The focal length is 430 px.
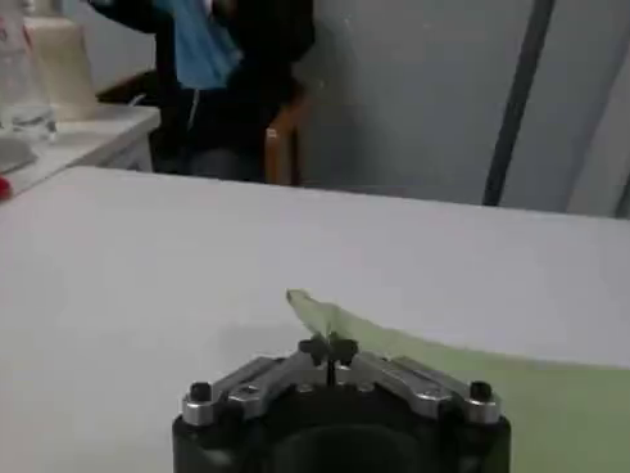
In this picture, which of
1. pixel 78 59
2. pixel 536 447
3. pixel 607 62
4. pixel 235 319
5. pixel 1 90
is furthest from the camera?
pixel 607 62

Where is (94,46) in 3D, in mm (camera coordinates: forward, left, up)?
(1642, 873, 747)

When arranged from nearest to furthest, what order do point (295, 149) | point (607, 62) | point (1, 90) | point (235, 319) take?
point (235, 319), point (1, 90), point (295, 149), point (607, 62)

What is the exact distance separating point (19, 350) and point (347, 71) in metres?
1.546

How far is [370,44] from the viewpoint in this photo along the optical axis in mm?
1542

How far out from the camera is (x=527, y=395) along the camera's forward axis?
232 mm

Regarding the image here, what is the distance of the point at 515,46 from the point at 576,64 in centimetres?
21.8

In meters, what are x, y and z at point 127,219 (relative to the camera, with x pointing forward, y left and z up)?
(0.385, 0.173, 0.016)

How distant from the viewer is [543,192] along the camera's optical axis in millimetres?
1708

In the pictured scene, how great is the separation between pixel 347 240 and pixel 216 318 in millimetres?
142

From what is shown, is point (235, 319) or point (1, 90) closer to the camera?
point (235, 319)

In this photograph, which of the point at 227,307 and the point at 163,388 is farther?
the point at 227,307

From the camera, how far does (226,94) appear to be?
98.3 cm

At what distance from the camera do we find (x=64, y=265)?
31.7cm

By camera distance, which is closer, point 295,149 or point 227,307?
point 227,307

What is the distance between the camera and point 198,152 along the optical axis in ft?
3.308

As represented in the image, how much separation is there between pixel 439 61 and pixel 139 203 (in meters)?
1.420

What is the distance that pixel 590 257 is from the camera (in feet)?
1.219

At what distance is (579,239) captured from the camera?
1.306ft

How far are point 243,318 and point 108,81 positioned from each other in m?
1.758

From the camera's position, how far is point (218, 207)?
0.415 m

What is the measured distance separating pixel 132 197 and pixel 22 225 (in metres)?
0.100

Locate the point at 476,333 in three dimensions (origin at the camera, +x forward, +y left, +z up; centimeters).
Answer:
(27.8, -10.5, -6.3)
